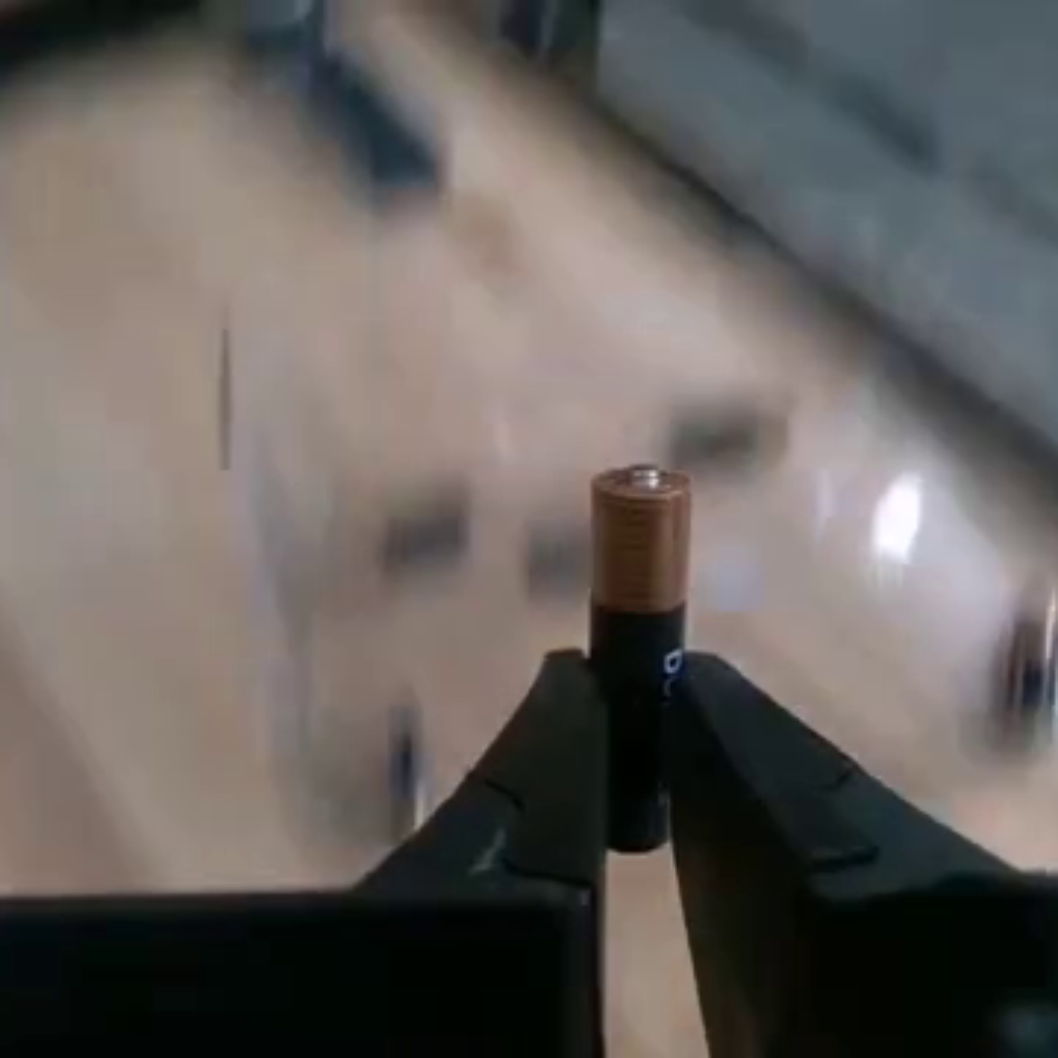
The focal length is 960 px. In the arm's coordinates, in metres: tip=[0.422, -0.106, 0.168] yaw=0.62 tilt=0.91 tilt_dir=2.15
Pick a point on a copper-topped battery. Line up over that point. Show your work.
Copper-topped battery: pixel (639, 601)
Going straight down, the gripper lands at: (641, 693)
Error right in the image ≈ -0.002 m
Error up in the image ≈ 0.003 m
Image right, in the arm's axes = (cos(yaw), sin(yaw)) = (cos(0.62), sin(0.62)) = (0.814, 0.581)
Image up, in the arm's axes = (-sin(yaw), cos(yaw)) = (-0.581, 0.814)
Move = error right · image right + error up · image up = -0.002 · (0.814, 0.581) + 0.003 · (-0.581, 0.814) = (-0.003, 0.001) m
New position = tip + move = (0.422, -0.106) + (-0.003, 0.001) = (0.419, -0.105) m
Distance to move = √((-0.003)² + 0.001²) = 0.003 m
Lined up already (within 0.02 m)? 0.003 < 0.02, so yes
